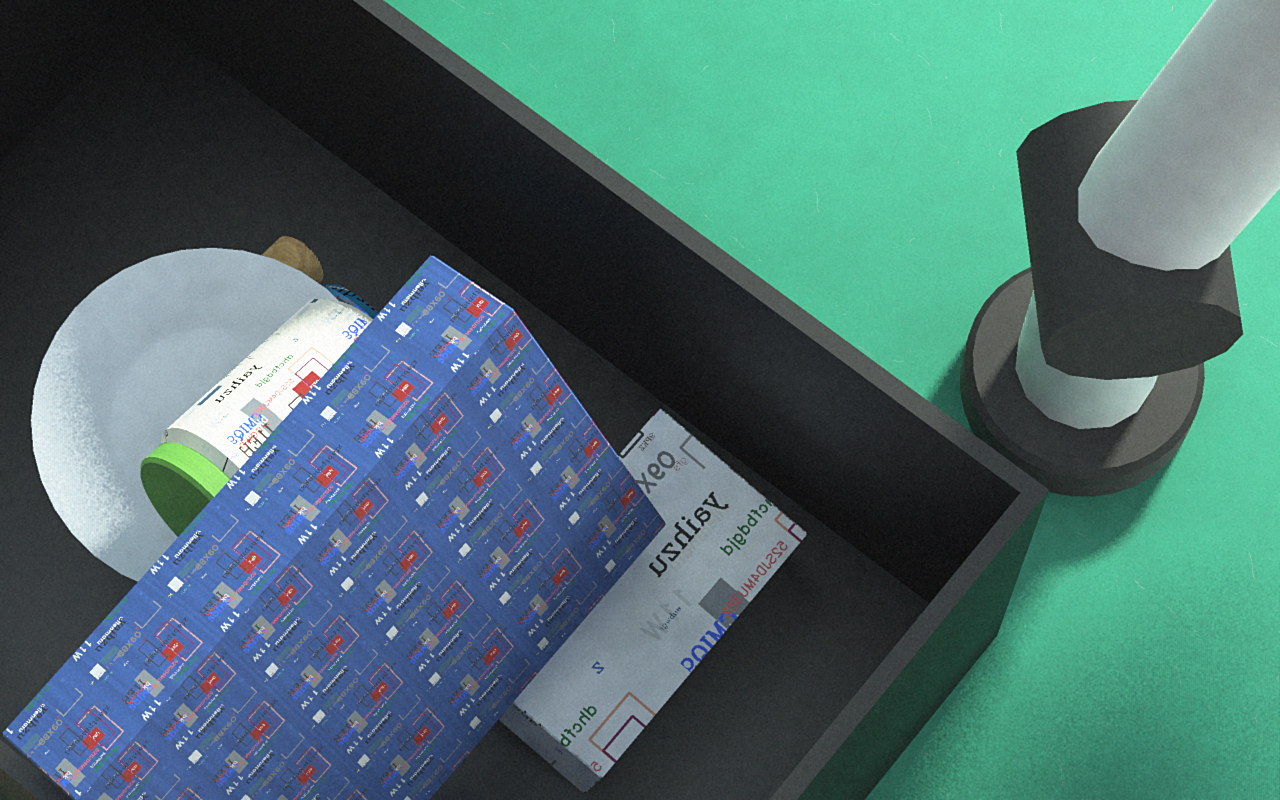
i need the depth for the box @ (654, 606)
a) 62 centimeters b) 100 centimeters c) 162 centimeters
c)

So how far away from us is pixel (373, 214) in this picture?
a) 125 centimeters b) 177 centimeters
b)

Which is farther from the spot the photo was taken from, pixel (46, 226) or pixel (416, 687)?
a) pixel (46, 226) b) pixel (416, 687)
a)

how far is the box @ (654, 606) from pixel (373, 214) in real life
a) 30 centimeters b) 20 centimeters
a)

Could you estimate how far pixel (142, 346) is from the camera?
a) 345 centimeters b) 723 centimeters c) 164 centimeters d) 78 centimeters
c)

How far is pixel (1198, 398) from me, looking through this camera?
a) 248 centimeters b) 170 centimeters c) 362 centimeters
b)

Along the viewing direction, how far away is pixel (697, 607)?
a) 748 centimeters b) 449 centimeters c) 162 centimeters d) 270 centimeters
c)

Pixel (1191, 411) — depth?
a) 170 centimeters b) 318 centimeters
a)

